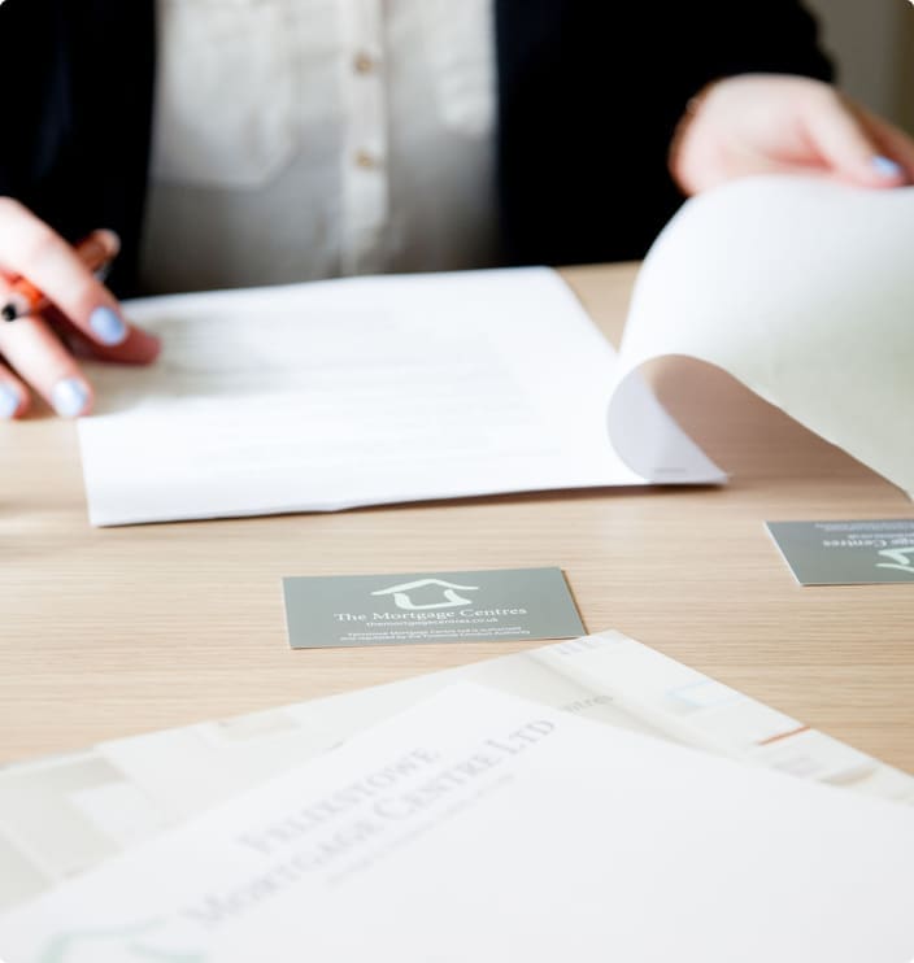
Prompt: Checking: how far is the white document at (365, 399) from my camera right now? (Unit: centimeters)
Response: 71 cm

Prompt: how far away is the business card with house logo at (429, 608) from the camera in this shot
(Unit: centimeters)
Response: 57 cm

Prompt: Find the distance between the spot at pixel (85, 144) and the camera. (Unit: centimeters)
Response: 97 cm

